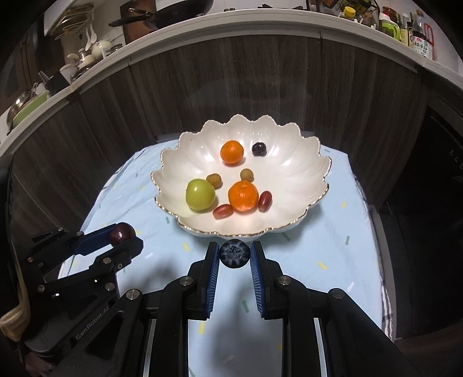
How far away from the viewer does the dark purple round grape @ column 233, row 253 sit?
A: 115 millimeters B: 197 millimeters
A
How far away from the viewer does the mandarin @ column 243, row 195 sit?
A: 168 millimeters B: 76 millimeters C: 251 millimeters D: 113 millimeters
C
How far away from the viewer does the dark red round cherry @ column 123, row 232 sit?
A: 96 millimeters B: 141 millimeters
B
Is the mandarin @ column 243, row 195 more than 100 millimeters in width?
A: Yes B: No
B
